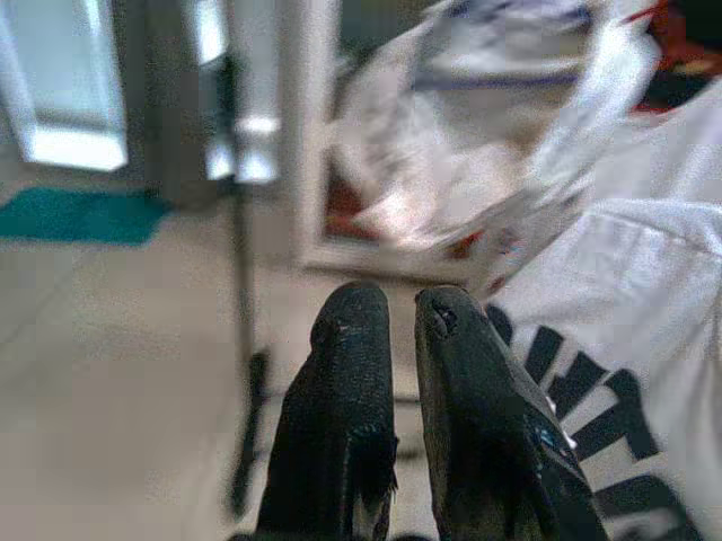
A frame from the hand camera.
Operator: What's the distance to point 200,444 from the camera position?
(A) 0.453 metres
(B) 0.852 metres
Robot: (B)
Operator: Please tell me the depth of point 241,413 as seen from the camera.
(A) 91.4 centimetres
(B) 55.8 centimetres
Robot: (A)
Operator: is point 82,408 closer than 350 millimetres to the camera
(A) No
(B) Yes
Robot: (A)
